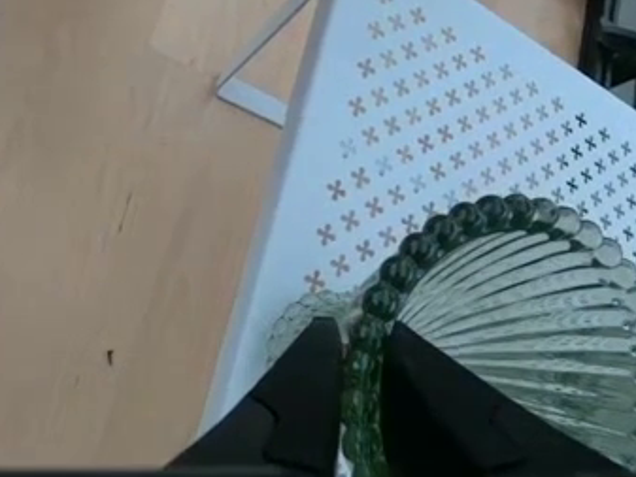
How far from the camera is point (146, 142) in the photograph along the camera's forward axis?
33.4cm

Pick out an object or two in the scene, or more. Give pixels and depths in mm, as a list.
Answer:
- white perforated rack [459, 114]: 239 mm

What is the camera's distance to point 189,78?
0.352 metres

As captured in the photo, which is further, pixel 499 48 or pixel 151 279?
pixel 151 279

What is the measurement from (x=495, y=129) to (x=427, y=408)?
0.193 metres

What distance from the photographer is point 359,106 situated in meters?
0.215

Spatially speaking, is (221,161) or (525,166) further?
(221,161)

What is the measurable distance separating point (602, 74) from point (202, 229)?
1.247 ft

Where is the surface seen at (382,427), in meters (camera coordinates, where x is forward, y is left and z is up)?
(0.097, -0.010, -0.030)

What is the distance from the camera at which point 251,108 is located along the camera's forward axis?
369 mm

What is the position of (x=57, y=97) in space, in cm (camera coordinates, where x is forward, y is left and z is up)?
(31.4, 13.5, 7.3)

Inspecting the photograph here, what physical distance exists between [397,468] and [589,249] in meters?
0.066

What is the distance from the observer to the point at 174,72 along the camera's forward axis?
348 mm

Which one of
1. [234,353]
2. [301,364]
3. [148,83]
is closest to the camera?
[301,364]

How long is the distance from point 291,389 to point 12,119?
0.281 metres

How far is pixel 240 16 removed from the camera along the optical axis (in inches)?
14.74

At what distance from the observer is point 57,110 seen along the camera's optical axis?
1.027 feet

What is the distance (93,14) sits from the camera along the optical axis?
0.329 meters
